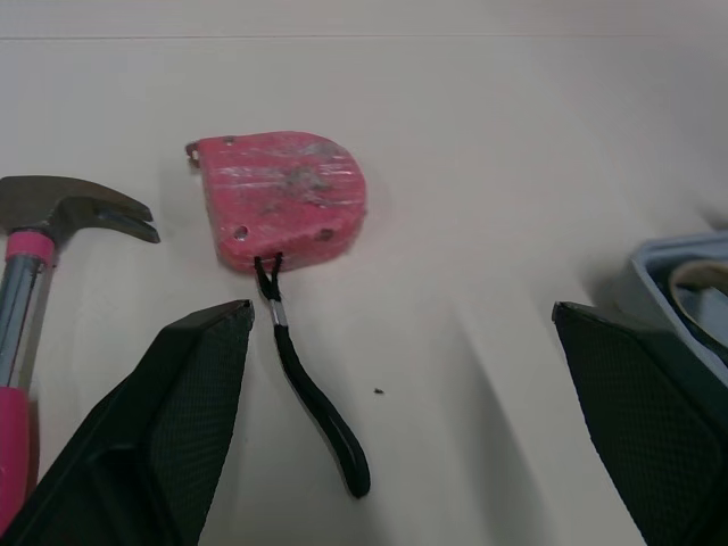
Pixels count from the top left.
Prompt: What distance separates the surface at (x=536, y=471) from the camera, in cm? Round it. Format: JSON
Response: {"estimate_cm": 12}

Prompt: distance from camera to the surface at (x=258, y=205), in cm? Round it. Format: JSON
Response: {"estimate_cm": 14}

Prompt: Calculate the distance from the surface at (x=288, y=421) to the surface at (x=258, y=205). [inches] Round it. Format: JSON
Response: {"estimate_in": 3}

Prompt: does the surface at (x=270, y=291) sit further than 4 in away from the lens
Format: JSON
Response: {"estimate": true}

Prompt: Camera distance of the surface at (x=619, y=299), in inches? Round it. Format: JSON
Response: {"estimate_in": 6}

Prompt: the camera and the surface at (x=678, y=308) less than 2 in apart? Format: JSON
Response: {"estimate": false}

